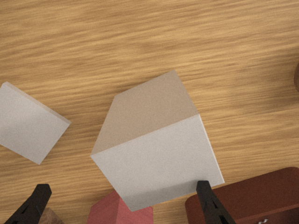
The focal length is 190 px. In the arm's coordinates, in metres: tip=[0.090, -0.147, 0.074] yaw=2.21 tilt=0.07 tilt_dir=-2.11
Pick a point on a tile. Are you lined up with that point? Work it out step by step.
Tile: pixel (28, 124)
Where the gripper would land: (125, 183)
Offset right in the image ≈ -0.110 m
Offset up in the image ≈ -0.010 m (measured in the arm's xy plane; from this camera angle, the point appears above the landing spot)
Image right, in the arm's axes = (cos(yaw), sin(yaw)) = (cos(2.21), sin(2.21)) = (-0.597, 0.803)
Image up, in the arm's axes = (-sin(yaw), cos(yaw)) = (-0.803, -0.597)
Move = offset right · image right + offset up · image up = -0.110 · (-0.597, 0.803) + (-0.010) · (-0.803, -0.597) = (0.074, -0.082) m
New position = tip + move = (0.090, -0.147) + (0.074, -0.082) = (0.164, -0.229) m
Distance to move = √(0.074² + (-0.082)²) = 0.110 m
Lined up (within 0.02 m)? 0.110 ≥ 0.02, so no
